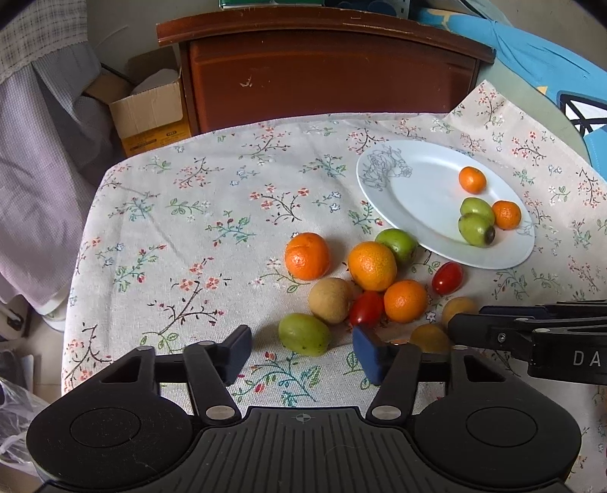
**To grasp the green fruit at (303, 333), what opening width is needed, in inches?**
1.2

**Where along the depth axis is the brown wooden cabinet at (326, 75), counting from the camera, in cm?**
30.7

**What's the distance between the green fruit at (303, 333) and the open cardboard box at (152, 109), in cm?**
43.5

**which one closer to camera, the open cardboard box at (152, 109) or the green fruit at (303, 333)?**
green fruit

